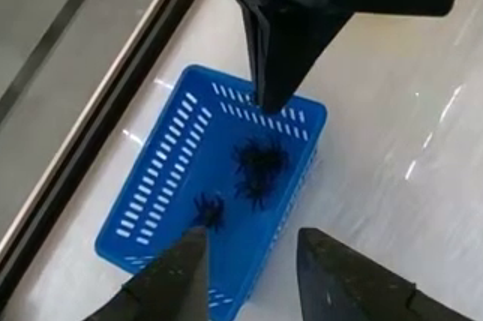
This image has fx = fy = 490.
from the fingertips, is the blue basket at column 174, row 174 under 13 centimetres away
no
